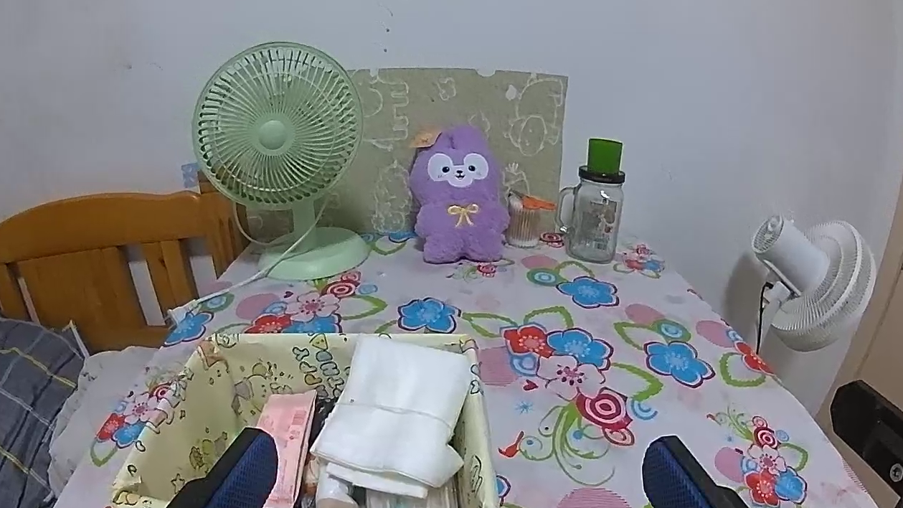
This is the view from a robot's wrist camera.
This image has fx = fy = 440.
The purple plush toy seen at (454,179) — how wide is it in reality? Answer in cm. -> 12.6 centimetres
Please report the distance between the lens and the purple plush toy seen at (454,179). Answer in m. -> 0.645 metres
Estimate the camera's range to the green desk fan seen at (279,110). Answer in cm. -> 46.0 centimetres
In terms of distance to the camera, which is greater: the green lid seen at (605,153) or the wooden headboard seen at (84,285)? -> The wooden headboard
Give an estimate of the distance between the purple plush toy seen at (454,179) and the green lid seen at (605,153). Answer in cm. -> 23.3 centimetres
